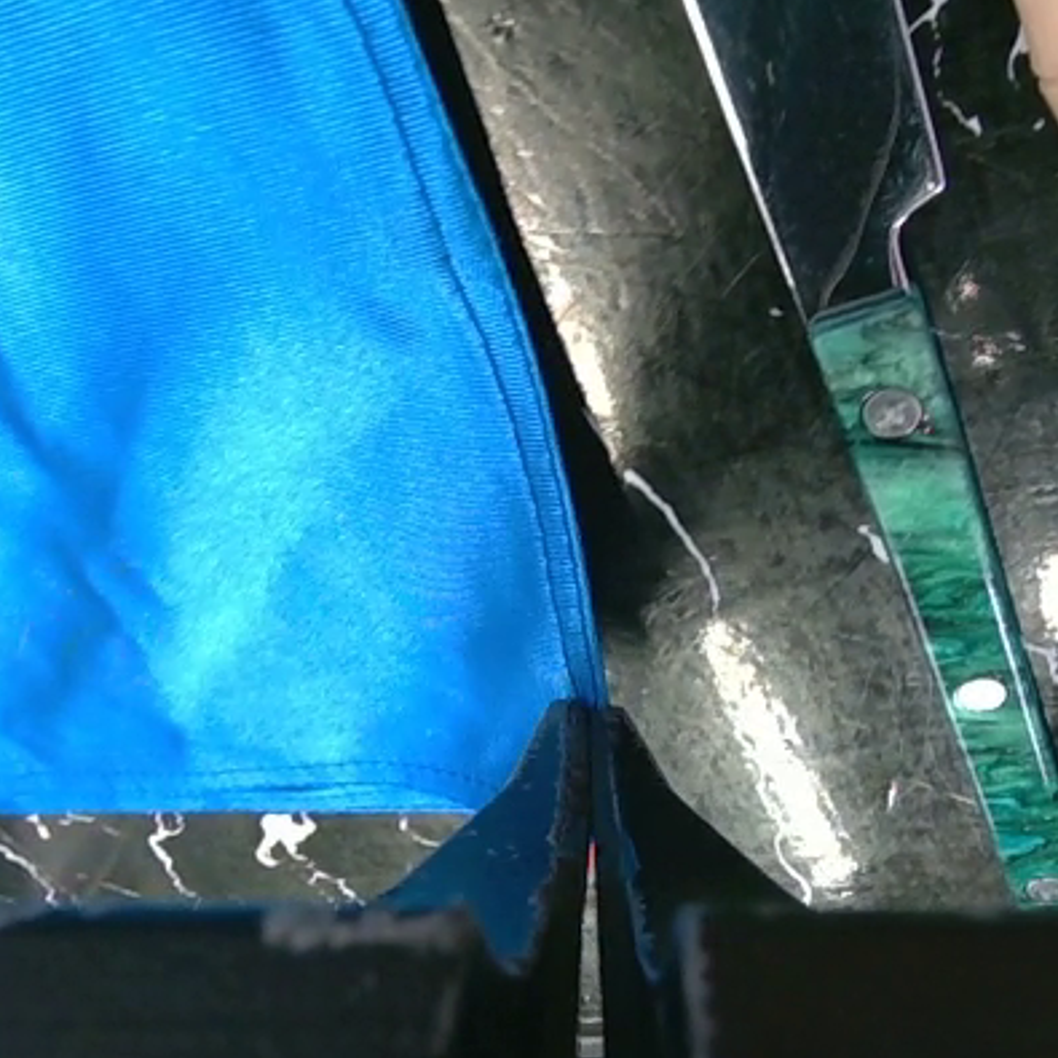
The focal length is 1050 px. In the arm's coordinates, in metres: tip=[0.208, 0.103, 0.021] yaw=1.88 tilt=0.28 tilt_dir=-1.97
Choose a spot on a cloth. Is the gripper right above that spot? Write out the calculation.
Cloth: at (154, 496)
Spot straight below the gripper: (612, 652)
Gap right in the picture: about -0.067 m
Gap up in the picture: about 0.023 m
Picture right, in the arm's axes = (cos(yaw), sin(yaw)) = (cos(1.88), sin(1.88)) = (-0.304, 0.953)
Picture up, in the arm's axes = (-sin(yaw), cos(yaw)) = (-0.953, -0.304)
Move = gap right * picture right + gap up * picture up = -0.067 * (-0.304, 0.953) + 0.023 * (-0.953, -0.304) = (-0.002, -0.071) m
Target = tip + move = (0.208, 0.103) + (-0.002, -0.071) = (0.206, 0.032) m
Length of the move = sqrt((-0.002)^2 + (-0.071)^2) = 0.071 m
Lined up (within 0.02 m)? 0.071 >= 0.02, so no
